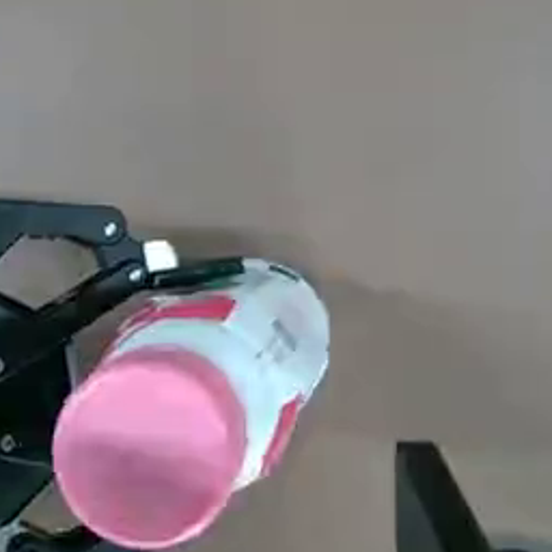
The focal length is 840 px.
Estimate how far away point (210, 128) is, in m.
0.376
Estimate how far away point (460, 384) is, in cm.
35.6
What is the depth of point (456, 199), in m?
0.359
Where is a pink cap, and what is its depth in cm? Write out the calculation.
Position in the image: (152, 430)
Endpoints: (80, 518), (224, 375)
Apparent size = √((224 - 80)² + (518 - 375)²) = 203 px
Real size ≈ 4.2 cm
Distance from the camera = focal length · real size / apparent size = 840 · 4.2 / 203 = 17.4 cm
